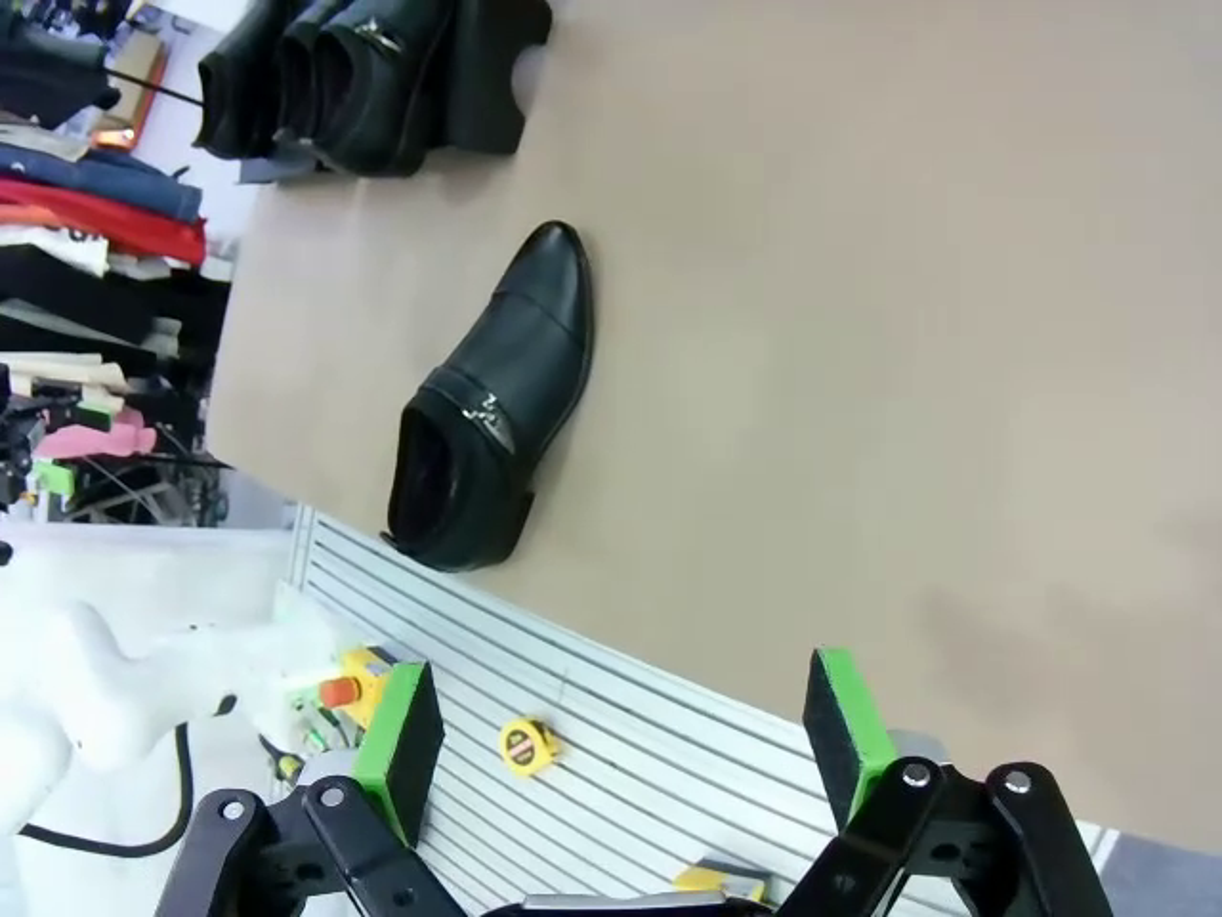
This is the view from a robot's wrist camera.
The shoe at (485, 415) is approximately 0.097 m in width.
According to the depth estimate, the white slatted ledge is 0.602 m from the camera.
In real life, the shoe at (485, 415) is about 0.270 m long.
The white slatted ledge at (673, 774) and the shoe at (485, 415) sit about 0.375 m from each other.
